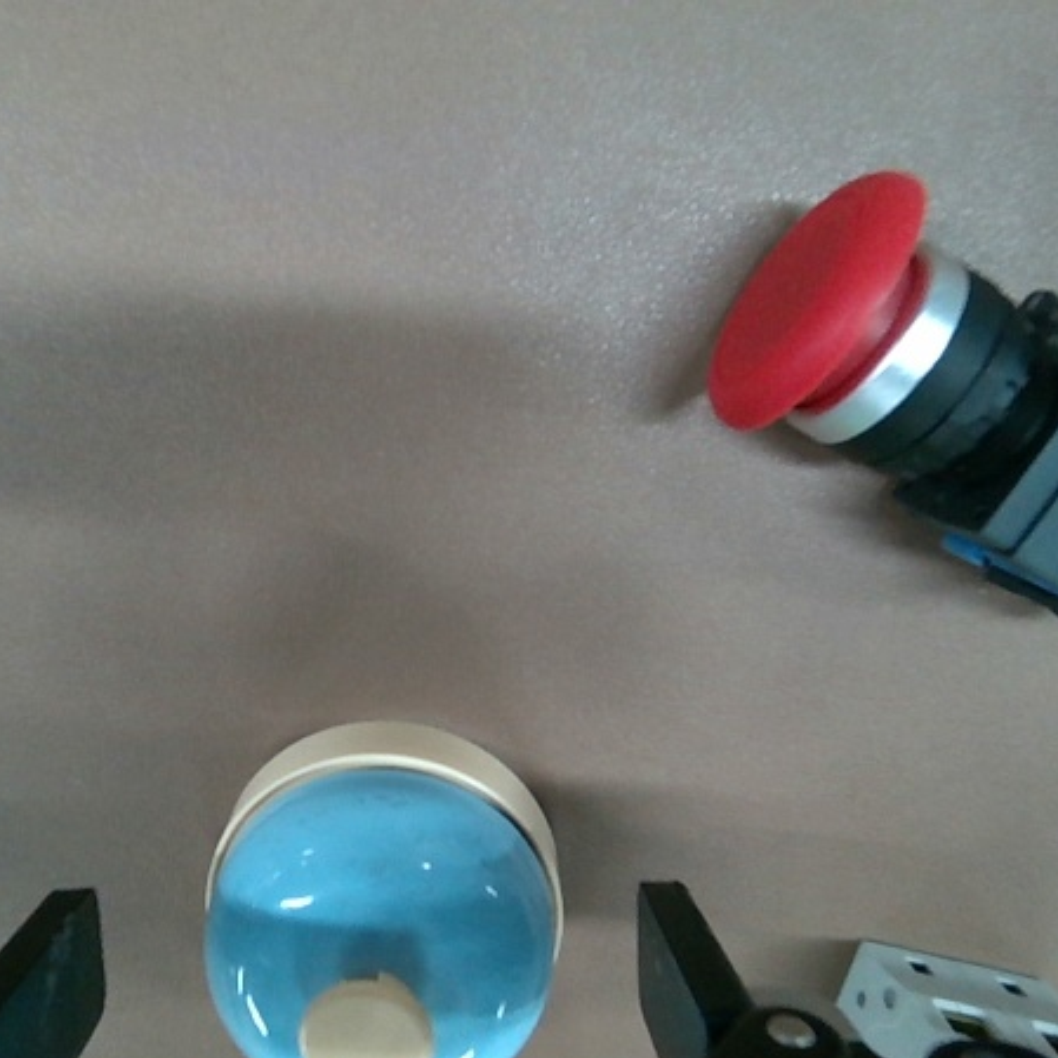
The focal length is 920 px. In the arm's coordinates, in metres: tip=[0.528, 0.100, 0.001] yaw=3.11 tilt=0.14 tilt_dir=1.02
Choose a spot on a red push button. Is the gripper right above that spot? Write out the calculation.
Red push button: pixel (898, 354)
Spot straight below the gripper: (369, 900)
Offset right in the image ≈ 0.073 m
Offset up in the image ≈ 0.095 m
Image right, in the arm's axes = (cos(yaw), sin(yaw)) = (cos(3.11), sin(3.11)) = (-1.000, 0.032)
Image up, in the arm's axes = (-sin(yaw), cos(yaw)) = (-0.032, -1.000)
Move = offset right × image right + offset up × image up = 0.073 × (-1.000, 0.032) + 0.095 × (-0.032, -1.000) = (-0.076, -0.093) m
New position = tip + move = (0.528, 0.100) + (-0.076, -0.093) = (0.452, 0.007) m
Distance to move = √((-0.076)² + (-0.093)²) = 0.120 m
Lined up (within 0.02 m)? 0.120 ≥ 0.02, so no
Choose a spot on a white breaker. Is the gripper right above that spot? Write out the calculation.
White breaker: pixel (969, 1016)
Spot straight below the gripper: (369, 900)
Offset right in the image ≈ 0.104 m
Offset up in the image ≈ -0.015 m
Image right, in the arm's axes = (cos(yaw), sin(yaw)) = (cos(3.11), sin(3.11)) = (-1.000, 0.032)
Image up, in the arm's axes = (-sin(yaw), cos(yaw)) = (-0.032, -1.000)
Move = offset right × image right + offset up × image up = 0.104 × (-1.000, 0.032) + (-0.015) × (-0.032, -1.000) = (-0.104, 0.018) m
New position = tip + move = (0.528, 0.100) + (-0.104, 0.018) = (0.424, 0.118) m
Distance to move = √((-0.104)² + 0.018²) = 0.106 m
Lined up (within 0.02 m)? 0.106 ≥ 0.02, so no
